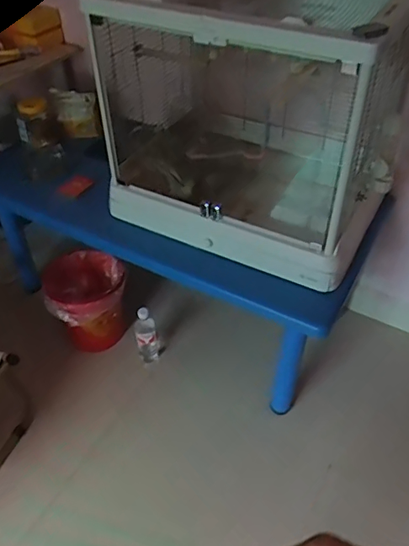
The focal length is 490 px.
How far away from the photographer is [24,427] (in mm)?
1438

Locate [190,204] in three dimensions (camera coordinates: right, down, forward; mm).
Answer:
(-33, -166, 1189)

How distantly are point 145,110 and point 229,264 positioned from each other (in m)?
0.438

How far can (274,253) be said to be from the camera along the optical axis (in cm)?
115.6

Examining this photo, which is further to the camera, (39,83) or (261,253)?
(39,83)

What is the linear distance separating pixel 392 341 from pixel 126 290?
949mm

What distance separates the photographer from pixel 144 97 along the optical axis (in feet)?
3.940

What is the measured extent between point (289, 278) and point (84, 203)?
24.03 inches

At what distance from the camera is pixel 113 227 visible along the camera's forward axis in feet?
4.476

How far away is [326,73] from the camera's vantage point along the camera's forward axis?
114.2 cm

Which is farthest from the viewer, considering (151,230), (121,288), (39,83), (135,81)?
(39,83)

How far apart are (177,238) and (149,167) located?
205 mm

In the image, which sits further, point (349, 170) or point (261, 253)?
point (261, 253)

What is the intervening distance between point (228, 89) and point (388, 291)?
84.5cm

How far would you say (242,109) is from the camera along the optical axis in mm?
1366

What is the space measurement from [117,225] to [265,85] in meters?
0.544

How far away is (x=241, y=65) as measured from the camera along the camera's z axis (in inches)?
50.18

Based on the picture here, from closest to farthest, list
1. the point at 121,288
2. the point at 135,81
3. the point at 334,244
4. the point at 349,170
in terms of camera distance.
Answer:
the point at 349,170 → the point at 334,244 → the point at 135,81 → the point at 121,288

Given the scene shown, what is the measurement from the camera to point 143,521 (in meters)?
1.709

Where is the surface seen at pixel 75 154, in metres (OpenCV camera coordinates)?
(-0.410, -0.376, 1.563)

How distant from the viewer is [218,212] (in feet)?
3.762

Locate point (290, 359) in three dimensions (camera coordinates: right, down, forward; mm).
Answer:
(225, 225, 1293)

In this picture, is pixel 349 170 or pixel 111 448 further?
pixel 111 448
